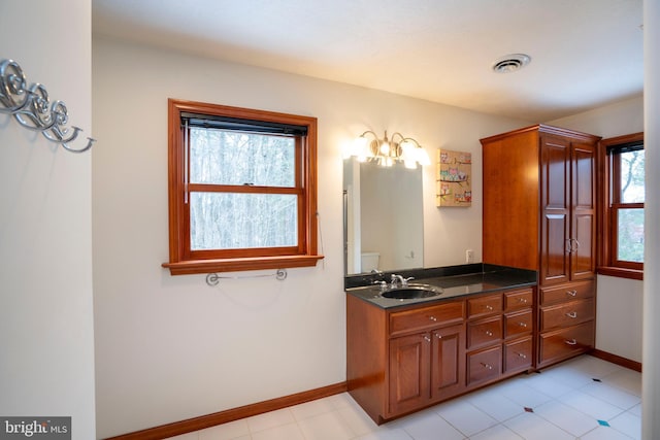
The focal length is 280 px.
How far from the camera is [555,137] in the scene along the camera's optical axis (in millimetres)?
2498

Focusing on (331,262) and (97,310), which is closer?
(97,310)

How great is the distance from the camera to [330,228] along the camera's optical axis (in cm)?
224

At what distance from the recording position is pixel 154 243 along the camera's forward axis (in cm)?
177

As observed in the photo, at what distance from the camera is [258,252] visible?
206cm

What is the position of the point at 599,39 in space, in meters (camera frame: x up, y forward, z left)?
(1.10, 1.72, -1.65)

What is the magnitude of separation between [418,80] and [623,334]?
305 cm

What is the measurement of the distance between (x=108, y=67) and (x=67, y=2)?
1107mm

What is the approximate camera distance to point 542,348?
2488 millimetres

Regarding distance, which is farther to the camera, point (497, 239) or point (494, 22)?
point (497, 239)

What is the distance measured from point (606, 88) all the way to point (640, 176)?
917 mm

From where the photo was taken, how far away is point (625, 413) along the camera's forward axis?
198 cm

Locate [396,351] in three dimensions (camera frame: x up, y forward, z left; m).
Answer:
(-0.87, 1.85, -0.44)

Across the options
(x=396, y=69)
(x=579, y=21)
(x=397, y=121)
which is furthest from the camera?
(x=397, y=121)

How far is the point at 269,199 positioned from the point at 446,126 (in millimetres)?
1855

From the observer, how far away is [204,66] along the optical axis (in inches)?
74.0

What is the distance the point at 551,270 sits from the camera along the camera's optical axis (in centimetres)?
252

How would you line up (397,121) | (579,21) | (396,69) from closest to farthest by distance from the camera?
(579,21) < (396,69) < (397,121)

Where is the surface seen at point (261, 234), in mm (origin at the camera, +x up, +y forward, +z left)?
(-107, 2092, 510)

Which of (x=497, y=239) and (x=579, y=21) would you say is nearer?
(x=579, y=21)

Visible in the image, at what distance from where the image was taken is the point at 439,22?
61.5 inches

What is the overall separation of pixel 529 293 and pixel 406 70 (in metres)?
2.10

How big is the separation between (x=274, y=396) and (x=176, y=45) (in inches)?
96.8
